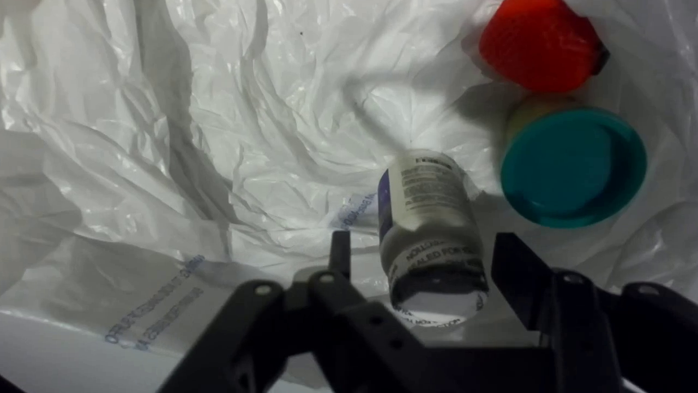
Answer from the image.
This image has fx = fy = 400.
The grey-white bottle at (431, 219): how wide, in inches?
1.7 in
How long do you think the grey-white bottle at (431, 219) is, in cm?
9.0 cm
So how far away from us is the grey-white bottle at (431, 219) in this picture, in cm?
17.3 cm
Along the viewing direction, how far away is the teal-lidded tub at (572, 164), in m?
0.159 m
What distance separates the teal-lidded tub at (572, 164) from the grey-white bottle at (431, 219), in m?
0.060 m
